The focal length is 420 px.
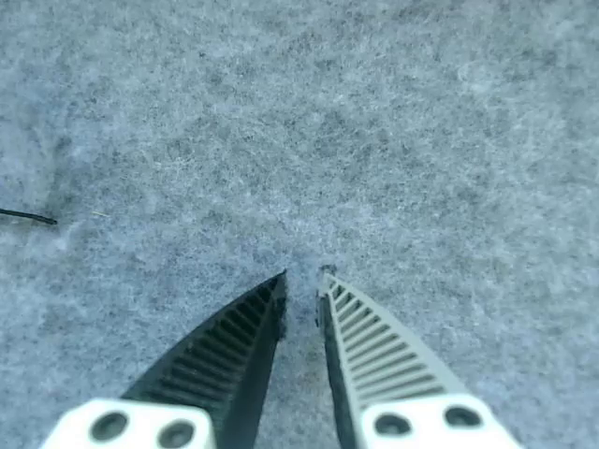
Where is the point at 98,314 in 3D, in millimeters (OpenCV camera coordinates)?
(-67, 30, 141)

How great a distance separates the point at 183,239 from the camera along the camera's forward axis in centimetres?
13.9

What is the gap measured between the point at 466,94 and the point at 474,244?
47 millimetres

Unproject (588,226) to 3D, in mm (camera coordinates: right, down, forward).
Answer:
(85, 1, 125)

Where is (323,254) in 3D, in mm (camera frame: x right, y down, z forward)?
(7, 10, 134)

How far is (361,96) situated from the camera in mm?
135

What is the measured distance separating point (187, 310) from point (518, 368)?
103 millimetres

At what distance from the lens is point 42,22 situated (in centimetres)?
14.9

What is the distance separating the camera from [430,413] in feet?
0.245

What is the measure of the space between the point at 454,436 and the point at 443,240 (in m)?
0.069

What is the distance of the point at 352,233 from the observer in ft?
0.436

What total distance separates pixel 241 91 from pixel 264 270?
5.9 centimetres

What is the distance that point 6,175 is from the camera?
14.8cm

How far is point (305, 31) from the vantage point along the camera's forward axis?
0.452 ft

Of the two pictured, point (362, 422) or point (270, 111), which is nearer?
point (362, 422)

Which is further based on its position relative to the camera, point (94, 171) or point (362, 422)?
point (94, 171)

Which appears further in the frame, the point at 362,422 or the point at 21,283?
the point at 21,283

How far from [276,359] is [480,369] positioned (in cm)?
6.2

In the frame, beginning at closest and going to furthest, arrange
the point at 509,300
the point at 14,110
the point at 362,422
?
1. the point at 362,422
2. the point at 509,300
3. the point at 14,110

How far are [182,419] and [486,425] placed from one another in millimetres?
52

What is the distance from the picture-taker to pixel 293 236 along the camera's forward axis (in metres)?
0.135

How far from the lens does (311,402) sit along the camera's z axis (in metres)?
0.132

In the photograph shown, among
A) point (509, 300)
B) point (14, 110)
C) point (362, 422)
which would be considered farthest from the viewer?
point (14, 110)
